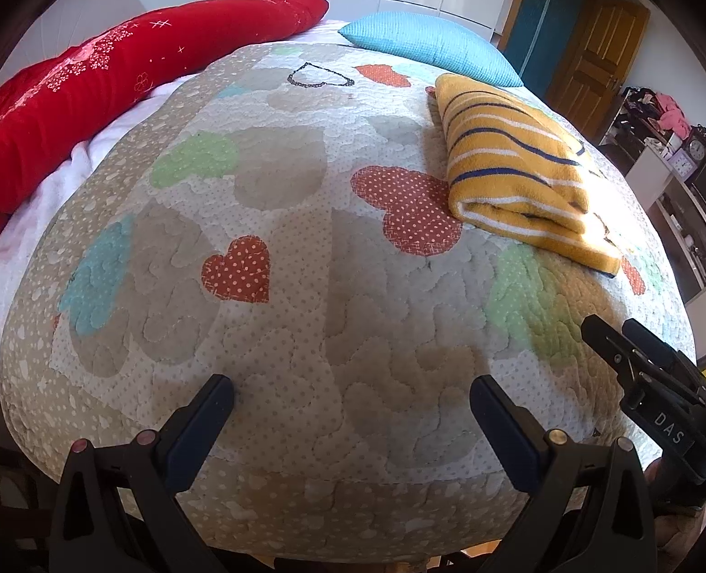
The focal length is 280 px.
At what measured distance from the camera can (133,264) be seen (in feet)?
0.423

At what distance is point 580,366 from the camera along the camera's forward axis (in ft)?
0.445

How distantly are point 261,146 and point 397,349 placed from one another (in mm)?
199

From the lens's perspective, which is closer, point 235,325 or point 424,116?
point 235,325

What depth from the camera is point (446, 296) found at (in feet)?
0.485

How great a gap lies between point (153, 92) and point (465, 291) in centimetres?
53.9

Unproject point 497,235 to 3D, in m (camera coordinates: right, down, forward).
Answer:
(0.106, -0.038, 0.183)

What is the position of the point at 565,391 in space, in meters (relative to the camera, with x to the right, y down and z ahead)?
(0.132, 0.064, 0.126)

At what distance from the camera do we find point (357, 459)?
102 millimetres

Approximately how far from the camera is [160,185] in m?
0.173

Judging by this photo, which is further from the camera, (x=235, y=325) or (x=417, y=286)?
(x=417, y=286)

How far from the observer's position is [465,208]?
17.3 centimetres

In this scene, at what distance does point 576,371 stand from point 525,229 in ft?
0.353

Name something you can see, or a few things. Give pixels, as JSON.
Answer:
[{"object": "long red cushion", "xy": [105, 82]}]

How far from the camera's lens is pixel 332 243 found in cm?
15.9

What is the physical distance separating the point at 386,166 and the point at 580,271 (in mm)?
193

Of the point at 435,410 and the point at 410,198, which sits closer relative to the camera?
the point at 435,410

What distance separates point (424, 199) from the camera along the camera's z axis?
192 mm
